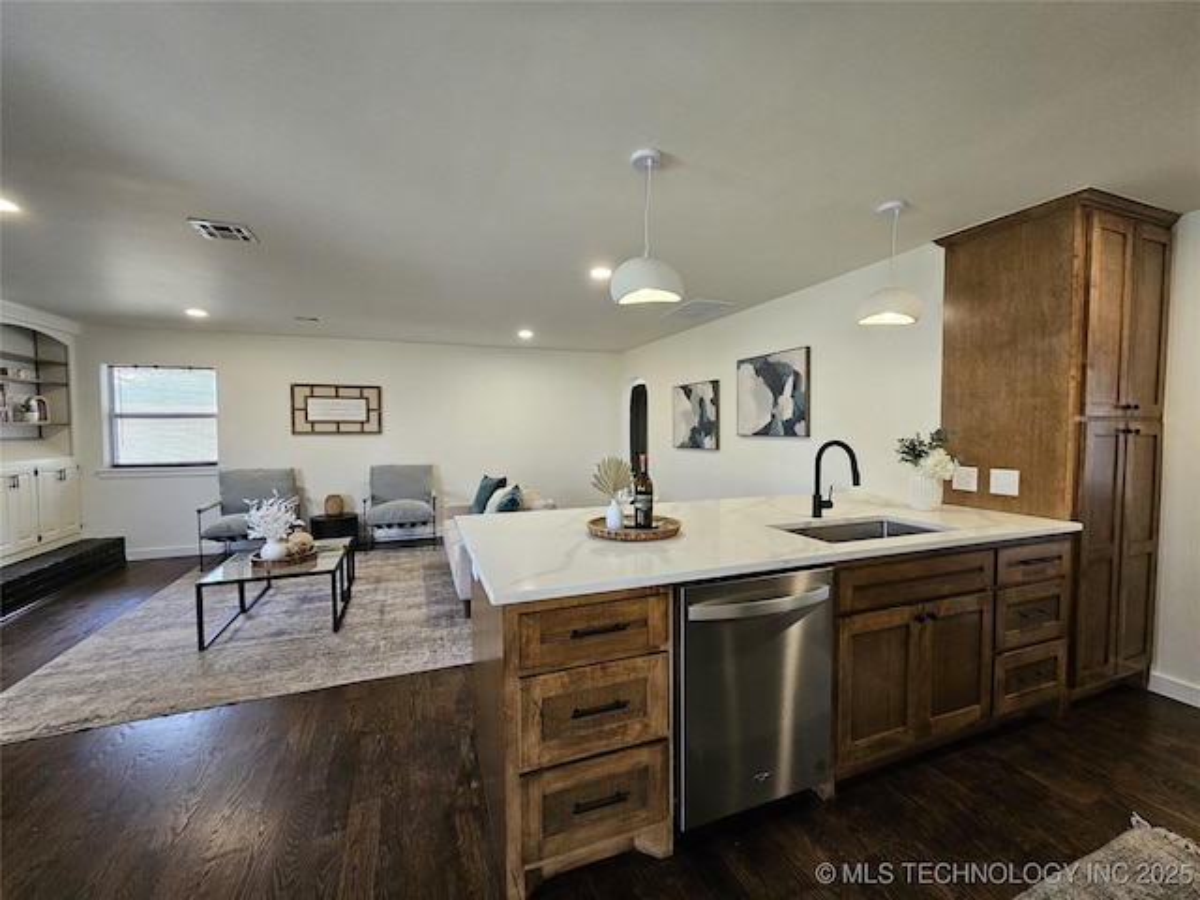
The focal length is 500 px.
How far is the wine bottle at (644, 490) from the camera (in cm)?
204.3
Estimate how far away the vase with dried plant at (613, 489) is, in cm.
207.8
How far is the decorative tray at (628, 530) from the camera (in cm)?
200.6
